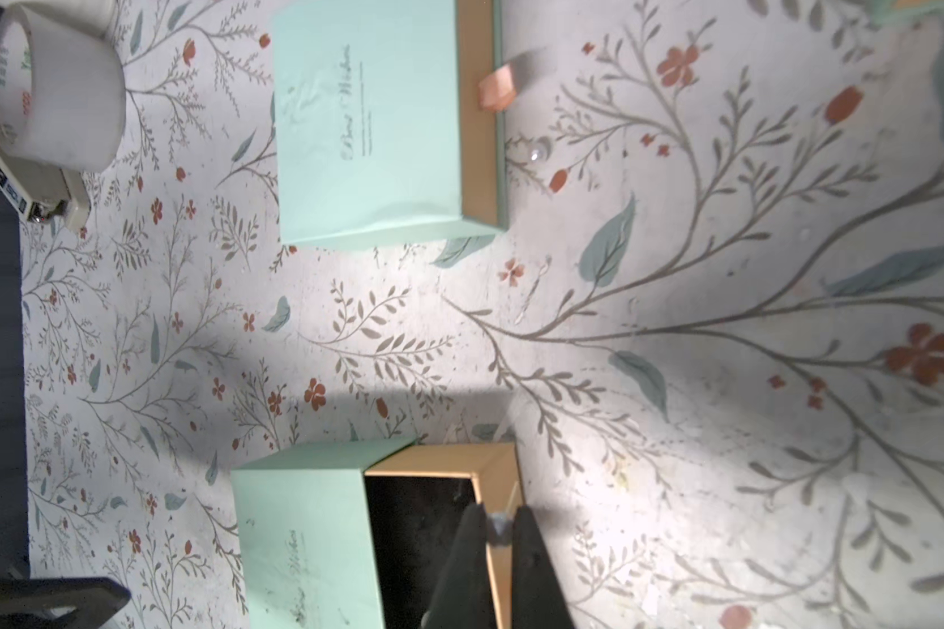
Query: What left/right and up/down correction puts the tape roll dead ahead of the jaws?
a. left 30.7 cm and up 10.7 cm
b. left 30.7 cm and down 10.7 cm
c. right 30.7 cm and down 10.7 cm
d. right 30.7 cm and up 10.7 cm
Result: a. left 30.7 cm and up 10.7 cm
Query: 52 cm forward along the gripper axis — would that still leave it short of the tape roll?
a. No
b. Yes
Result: a. No
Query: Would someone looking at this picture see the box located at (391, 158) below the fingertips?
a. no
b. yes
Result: a. no
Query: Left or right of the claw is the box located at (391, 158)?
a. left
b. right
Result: a. left
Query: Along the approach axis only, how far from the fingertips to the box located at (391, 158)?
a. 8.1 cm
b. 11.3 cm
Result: a. 8.1 cm
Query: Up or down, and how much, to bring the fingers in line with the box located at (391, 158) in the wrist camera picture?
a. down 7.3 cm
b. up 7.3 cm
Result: b. up 7.3 cm
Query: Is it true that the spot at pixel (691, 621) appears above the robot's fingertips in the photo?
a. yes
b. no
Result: b. no
